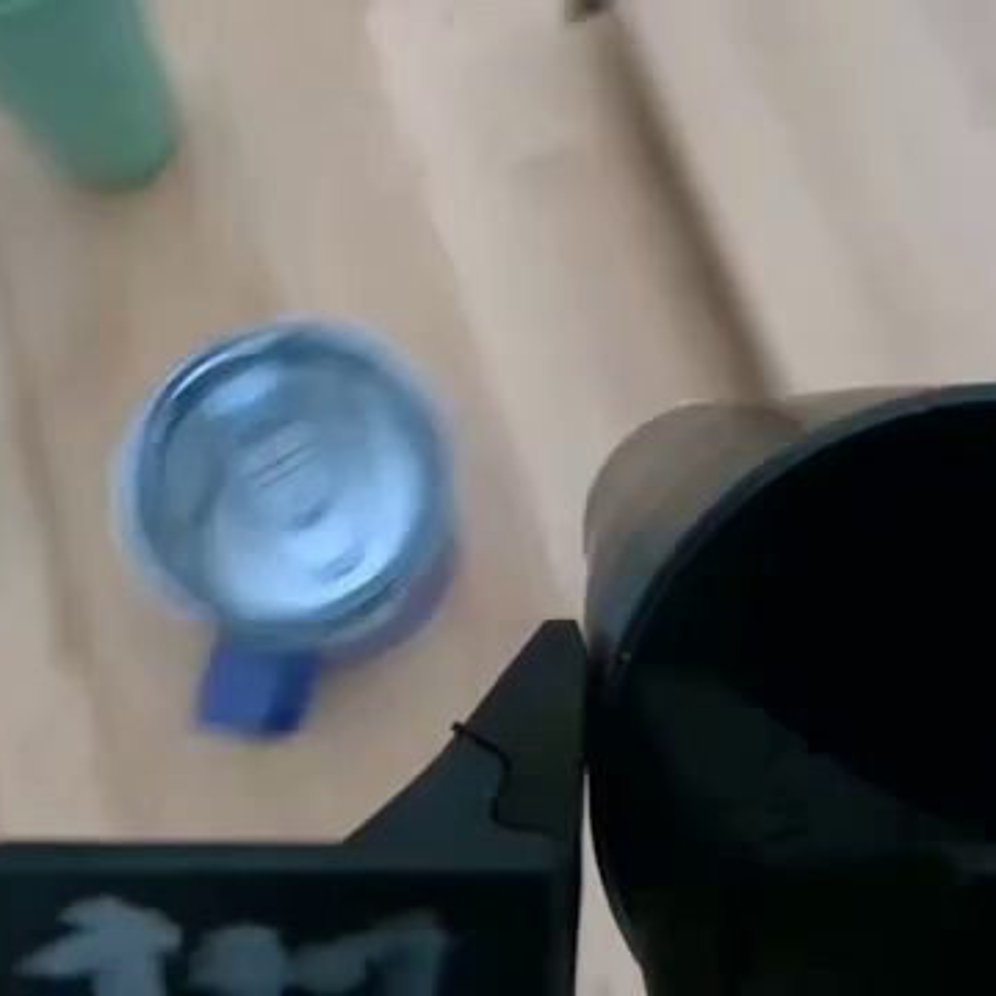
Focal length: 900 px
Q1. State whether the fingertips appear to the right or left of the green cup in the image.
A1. right

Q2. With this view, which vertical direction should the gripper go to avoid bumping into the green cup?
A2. down

